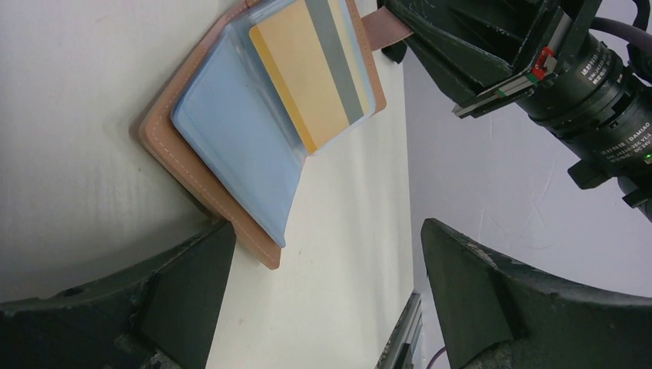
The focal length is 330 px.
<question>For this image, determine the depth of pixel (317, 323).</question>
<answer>9.8 inches</answer>
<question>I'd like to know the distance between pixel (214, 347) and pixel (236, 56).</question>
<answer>5.3 inches</answer>
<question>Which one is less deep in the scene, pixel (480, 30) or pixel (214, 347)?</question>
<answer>pixel (214, 347)</answer>
